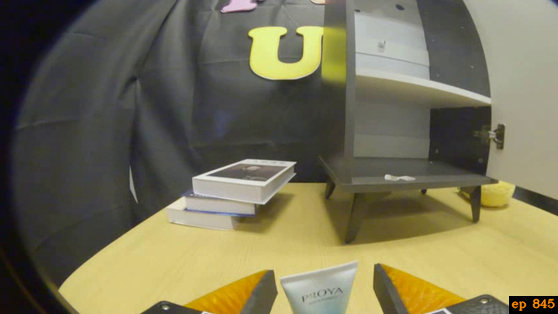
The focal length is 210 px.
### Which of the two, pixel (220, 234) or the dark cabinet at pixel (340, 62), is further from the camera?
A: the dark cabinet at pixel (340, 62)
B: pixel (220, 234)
B

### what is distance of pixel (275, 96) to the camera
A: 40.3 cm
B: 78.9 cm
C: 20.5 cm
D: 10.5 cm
B

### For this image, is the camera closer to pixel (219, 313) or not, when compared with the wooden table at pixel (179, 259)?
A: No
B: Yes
B

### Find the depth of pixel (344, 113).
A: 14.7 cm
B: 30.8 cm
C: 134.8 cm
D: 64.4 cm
B

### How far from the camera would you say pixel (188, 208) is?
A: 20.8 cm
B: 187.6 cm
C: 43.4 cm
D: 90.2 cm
C

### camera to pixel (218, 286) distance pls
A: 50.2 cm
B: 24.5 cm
B

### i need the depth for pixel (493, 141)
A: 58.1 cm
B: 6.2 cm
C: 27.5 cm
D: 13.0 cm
C

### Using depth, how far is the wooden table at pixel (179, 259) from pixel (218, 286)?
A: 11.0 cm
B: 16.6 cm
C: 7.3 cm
A

